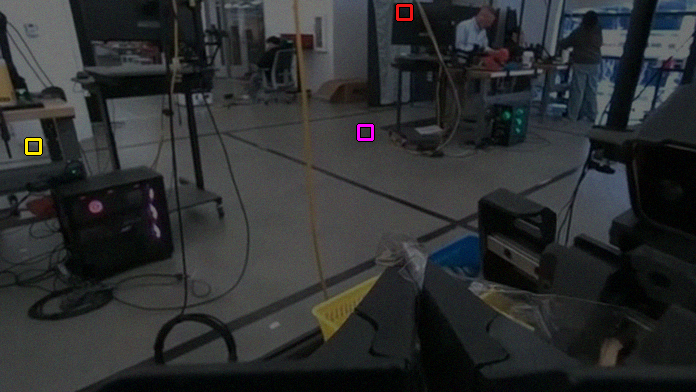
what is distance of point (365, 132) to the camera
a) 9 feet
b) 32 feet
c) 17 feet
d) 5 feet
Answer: c)
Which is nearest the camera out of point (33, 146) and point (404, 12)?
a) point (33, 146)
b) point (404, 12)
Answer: a)
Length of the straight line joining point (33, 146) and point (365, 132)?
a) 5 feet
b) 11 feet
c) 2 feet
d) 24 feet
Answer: b)
